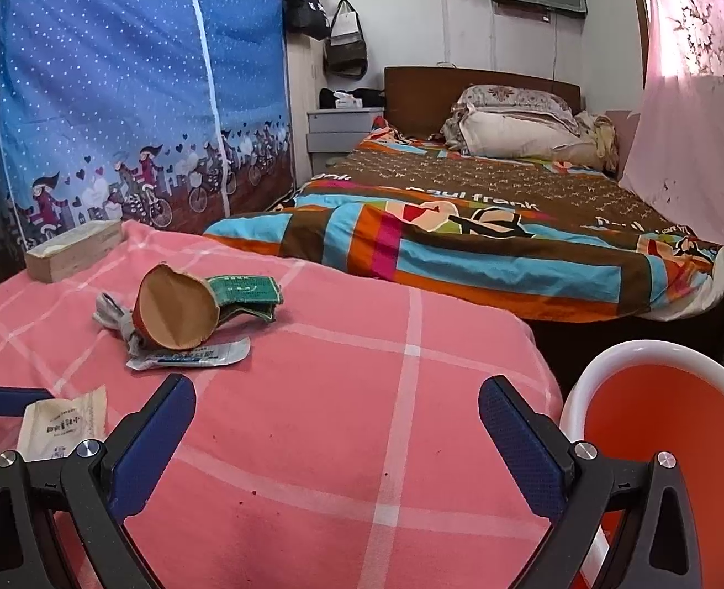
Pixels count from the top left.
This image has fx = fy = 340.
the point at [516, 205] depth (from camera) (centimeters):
87.8
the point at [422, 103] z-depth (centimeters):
201.8
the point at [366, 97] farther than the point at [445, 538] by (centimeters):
192.0
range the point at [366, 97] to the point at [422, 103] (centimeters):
37.8
